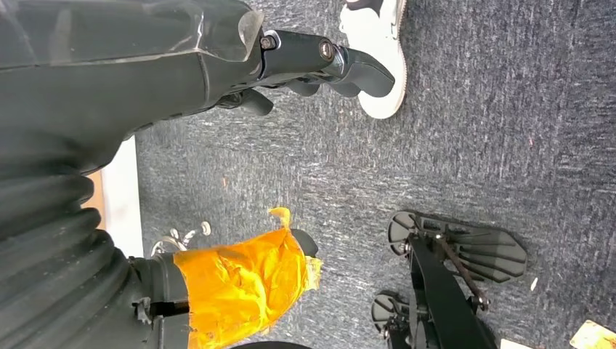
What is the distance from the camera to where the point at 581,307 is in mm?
379

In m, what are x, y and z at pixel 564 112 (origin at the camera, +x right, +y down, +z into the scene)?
(0.297, -0.074, 0.359)

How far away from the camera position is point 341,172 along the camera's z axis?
0.543 m

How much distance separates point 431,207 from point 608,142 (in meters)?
0.209

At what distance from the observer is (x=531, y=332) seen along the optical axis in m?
0.414

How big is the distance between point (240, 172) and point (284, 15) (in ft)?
1.073

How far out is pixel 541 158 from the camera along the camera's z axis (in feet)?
1.240

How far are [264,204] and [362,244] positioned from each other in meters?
0.228

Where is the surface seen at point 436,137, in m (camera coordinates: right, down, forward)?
(0.183, -0.055, 0.444)

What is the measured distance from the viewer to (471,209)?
1.419 feet

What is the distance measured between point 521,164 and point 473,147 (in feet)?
0.193

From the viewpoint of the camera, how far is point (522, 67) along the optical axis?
375mm

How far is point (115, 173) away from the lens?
3.251 feet

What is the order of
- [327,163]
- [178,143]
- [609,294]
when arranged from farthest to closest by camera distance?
[178,143]
[327,163]
[609,294]

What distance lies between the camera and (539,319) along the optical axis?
1.332 feet

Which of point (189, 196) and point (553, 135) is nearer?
point (553, 135)

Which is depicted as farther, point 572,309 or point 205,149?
point 205,149

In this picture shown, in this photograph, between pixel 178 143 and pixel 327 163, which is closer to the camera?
pixel 327 163

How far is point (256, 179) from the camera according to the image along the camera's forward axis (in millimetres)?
667

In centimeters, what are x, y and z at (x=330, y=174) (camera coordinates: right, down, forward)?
(4.1, -0.2, 55.5)

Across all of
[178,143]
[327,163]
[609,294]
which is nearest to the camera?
[609,294]

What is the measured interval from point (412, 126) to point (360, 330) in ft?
1.235

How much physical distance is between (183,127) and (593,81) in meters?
0.774
